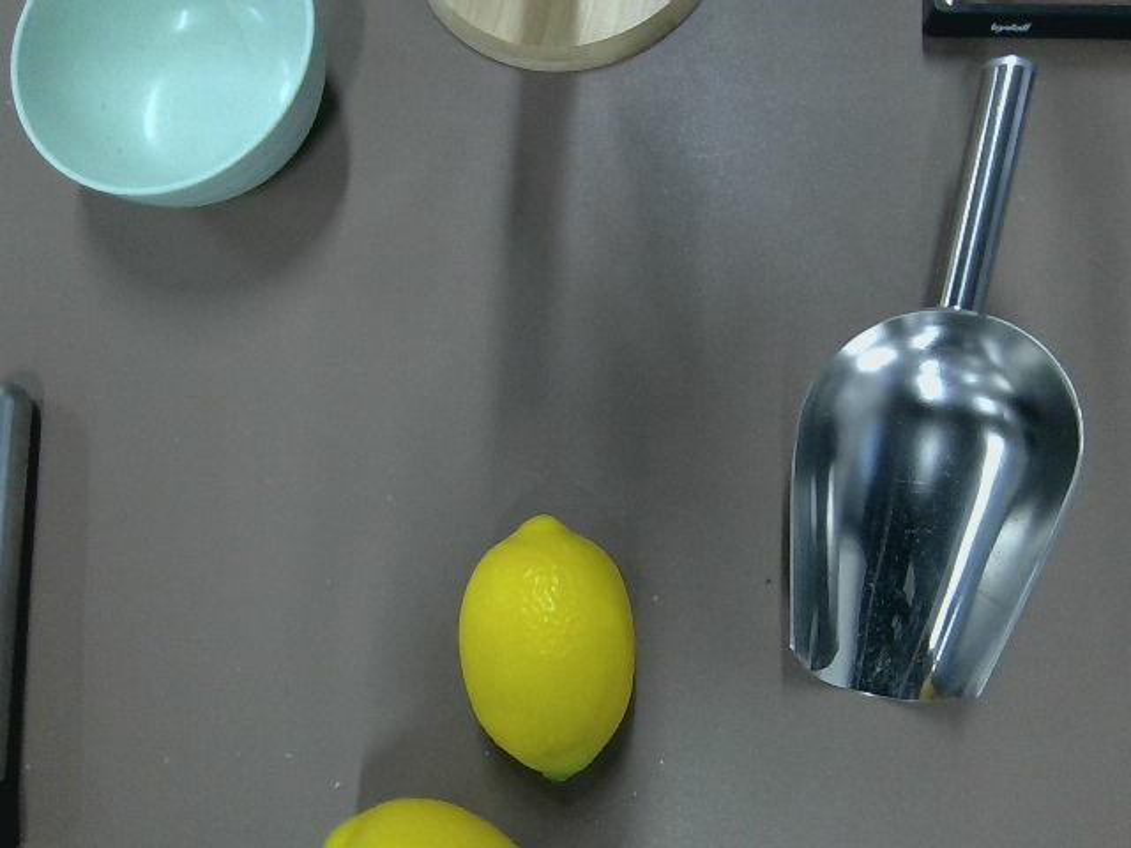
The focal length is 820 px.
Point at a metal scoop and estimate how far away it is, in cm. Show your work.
Position in the image: (941, 431)
Opposite edges: (850, 341), (1080, 429)
Apparent size = sqrt((1080 - 850)^2 + (429 - 341)^2) = 246 px
True size ≈ 8.4 cm
Depth = focal length * true size / apparent size = 820 * 8.4 / 246 = 28.0 cm
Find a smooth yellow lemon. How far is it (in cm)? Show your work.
Position in the image: (548, 640)
Opposite edges: (546, 516), (546, 776)
Apparent size = 776 - 516 = 260 px
True size ≈ 9.1 cm
Depth = focal length * true size / apparent size = 820 * 9.1 / 260 = 28.7 cm
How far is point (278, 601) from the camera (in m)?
0.35
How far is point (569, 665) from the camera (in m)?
0.28
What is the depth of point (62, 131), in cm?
35.3
